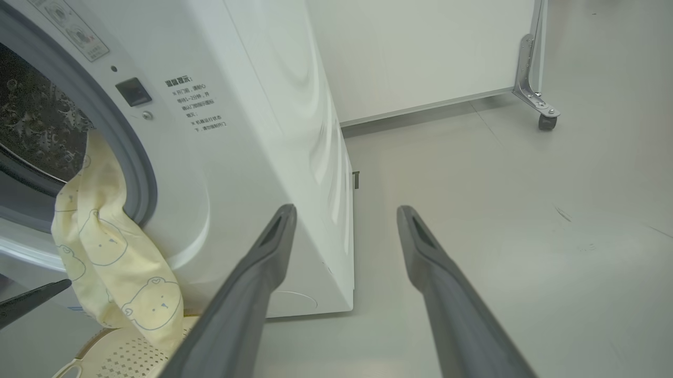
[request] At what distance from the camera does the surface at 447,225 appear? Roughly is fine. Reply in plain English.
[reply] I'd estimate 56 cm.
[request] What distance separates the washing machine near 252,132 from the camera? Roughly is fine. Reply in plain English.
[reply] 21 cm or so.
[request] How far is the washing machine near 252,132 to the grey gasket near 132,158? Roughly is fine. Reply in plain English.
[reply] approx 14 cm
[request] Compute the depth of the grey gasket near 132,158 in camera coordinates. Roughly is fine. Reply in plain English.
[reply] Looks like 25 cm.
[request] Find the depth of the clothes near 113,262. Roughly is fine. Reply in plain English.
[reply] Roughly 31 cm.
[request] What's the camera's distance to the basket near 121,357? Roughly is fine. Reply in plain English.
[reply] Approximately 43 cm.
